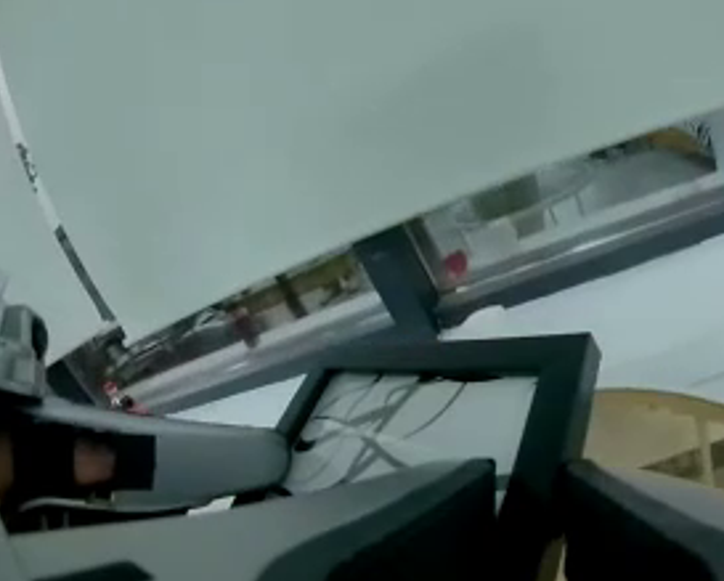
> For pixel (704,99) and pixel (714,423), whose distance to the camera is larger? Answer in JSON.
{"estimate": "pixel (704,99)"}
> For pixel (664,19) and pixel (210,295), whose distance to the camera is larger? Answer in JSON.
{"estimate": "pixel (210,295)"}
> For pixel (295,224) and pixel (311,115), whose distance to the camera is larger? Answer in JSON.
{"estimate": "pixel (295,224)"}
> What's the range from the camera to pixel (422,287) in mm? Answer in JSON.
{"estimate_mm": 895}
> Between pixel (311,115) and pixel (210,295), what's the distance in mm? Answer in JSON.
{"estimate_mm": 483}
